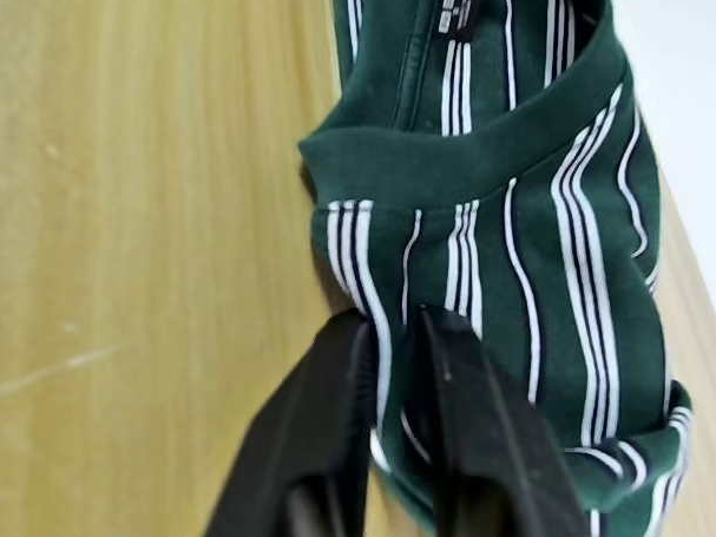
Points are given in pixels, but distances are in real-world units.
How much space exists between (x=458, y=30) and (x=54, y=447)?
0.571ft

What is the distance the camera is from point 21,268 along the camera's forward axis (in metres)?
0.072

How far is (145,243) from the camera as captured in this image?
0.273 ft

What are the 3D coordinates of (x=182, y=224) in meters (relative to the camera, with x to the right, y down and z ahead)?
(-0.042, -0.010, 0.088)

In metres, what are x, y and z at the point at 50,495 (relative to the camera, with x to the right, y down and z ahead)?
(-0.058, 0.042, 0.065)

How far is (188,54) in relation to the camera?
4.08 inches

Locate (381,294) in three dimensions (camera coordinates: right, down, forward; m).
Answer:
(0.006, 0.007, 0.090)

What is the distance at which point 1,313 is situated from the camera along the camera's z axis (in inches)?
2.70

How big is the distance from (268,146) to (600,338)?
0.394ft

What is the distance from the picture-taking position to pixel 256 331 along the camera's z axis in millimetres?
89

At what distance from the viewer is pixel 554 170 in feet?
0.422

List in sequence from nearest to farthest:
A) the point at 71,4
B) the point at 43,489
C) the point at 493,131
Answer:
the point at 43,489
the point at 71,4
the point at 493,131

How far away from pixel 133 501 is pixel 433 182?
0.345ft

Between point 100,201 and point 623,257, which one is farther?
point 623,257

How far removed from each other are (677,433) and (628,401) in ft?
0.054

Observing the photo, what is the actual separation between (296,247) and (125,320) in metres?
0.044

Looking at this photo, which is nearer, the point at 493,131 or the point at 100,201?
the point at 100,201

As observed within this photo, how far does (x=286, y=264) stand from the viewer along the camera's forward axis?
9.8cm

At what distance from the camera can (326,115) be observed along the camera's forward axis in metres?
0.119

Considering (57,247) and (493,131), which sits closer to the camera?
(57,247)

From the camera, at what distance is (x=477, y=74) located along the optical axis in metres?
0.137

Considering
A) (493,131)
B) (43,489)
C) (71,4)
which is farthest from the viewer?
(493,131)
